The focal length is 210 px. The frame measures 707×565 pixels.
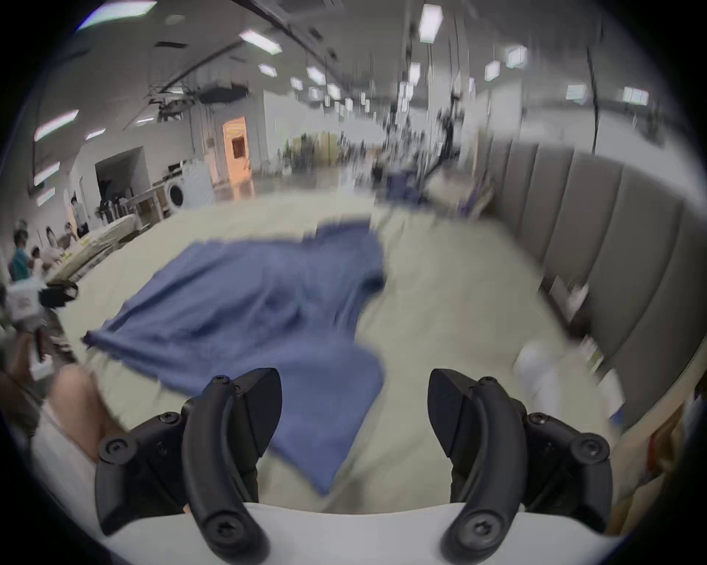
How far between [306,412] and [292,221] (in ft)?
2.083

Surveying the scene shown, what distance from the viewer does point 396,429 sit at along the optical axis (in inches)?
7.57

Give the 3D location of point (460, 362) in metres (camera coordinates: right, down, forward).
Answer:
(0.150, 0.113, 0.256)

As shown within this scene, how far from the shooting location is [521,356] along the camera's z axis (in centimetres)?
23.7

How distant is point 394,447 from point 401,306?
0.224 meters

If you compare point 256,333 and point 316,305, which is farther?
point 316,305

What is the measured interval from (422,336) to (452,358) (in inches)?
2.23

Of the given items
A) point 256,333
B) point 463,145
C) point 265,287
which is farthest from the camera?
point 463,145

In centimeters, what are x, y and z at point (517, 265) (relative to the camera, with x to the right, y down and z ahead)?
(43.6, -4.6, 44.4)

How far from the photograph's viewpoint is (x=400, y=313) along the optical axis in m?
0.338

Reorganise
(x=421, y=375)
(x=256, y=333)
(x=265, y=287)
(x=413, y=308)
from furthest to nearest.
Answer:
(x=265, y=287) → (x=413, y=308) → (x=256, y=333) → (x=421, y=375)

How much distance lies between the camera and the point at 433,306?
1.138 ft

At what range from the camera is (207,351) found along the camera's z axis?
0.837ft

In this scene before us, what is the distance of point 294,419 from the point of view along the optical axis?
7.57 inches

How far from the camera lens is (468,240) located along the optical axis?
547 mm

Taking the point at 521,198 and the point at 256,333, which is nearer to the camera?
the point at 256,333

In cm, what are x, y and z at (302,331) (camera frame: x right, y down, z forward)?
(-7.7, 7.3, 30.4)

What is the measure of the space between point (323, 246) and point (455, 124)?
236.6cm

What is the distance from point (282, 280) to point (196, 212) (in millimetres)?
1161

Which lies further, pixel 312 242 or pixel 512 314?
pixel 312 242

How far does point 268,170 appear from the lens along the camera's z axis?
5998 mm

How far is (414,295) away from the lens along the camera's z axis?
1.215 ft

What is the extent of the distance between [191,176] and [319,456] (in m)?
3.468
